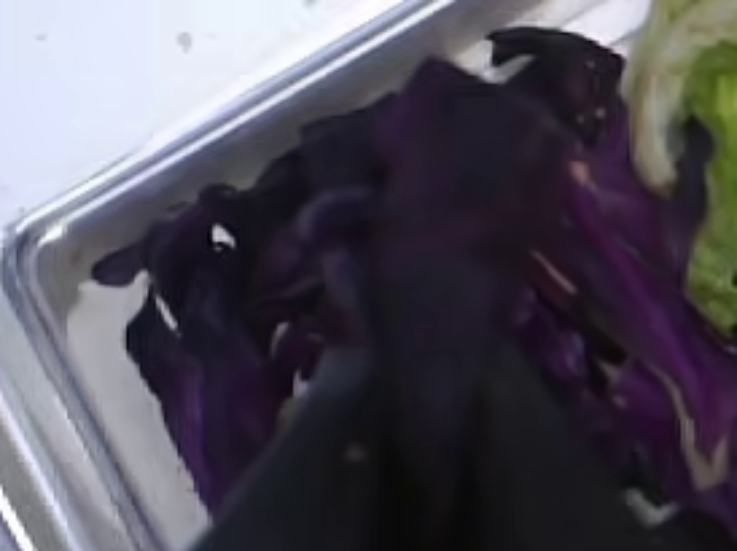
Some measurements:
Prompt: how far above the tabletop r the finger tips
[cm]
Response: approximately 12.6 cm

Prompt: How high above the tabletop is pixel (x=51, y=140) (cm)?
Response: approximately 0.0 cm

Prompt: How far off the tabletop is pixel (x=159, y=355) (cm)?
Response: approximately 2.9 cm

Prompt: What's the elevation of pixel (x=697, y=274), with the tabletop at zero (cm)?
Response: approximately 1.9 cm

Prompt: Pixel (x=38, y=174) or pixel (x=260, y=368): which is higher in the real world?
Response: pixel (x=260, y=368)

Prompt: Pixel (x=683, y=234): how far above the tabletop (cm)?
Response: approximately 2.1 cm

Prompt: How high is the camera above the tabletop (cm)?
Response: approximately 25.0 cm

